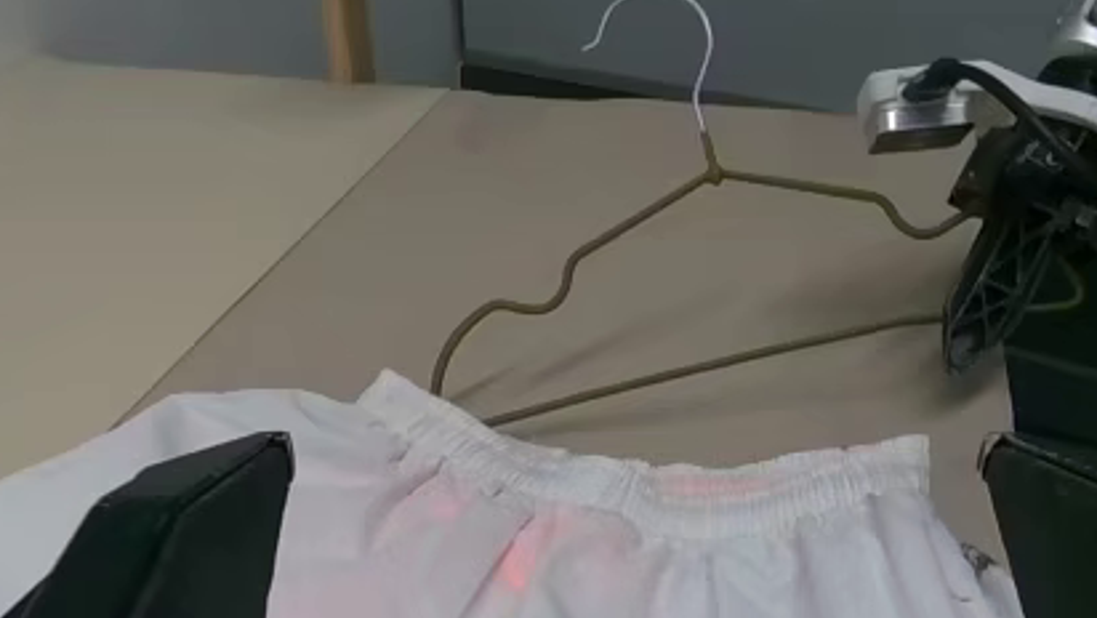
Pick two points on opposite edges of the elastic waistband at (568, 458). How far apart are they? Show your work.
True size: about 17.4 cm
Opposite edges: (404, 438), (869, 496)
Size in pixels = sqrt((869 - 404)^2 + (496 - 438)^2) = 469 px
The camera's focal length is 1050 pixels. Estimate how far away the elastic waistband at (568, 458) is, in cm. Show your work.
Distance from the camera = focal length * true size / size in pixels = 1050 * 17.4 / 469 = 39.0 cm
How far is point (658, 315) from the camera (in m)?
0.521
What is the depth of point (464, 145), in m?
0.721
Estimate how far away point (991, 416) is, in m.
0.447
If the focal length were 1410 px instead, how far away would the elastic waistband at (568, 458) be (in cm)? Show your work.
Distance from the camera = focal length * true size / size in pixels = 1410 * 17.4 / 469 = 52.3 cm
